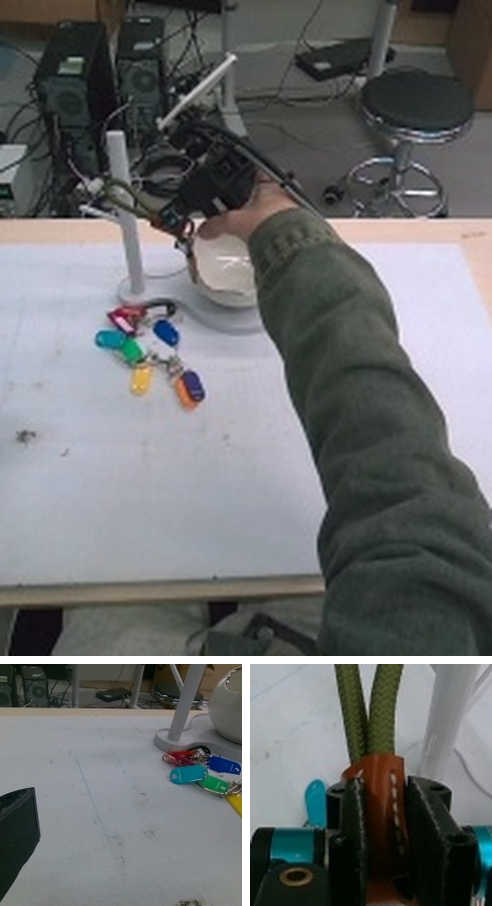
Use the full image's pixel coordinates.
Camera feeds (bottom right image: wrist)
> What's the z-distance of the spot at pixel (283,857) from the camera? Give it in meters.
0.080 meters or so.
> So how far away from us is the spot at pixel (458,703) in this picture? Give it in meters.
Approximately 0.216 meters.
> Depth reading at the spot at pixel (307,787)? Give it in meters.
It's roughly 0.331 meters from the lens.
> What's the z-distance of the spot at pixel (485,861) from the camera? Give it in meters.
It's roughly 0.078 meters from the lens.
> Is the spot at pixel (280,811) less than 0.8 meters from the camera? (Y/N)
Y
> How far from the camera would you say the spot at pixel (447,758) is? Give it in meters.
Roughly 0.276 meters.
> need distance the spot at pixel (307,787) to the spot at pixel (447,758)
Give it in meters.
About 0.120 meters apart.
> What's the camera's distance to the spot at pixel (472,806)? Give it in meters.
Close to 0.309 meters.
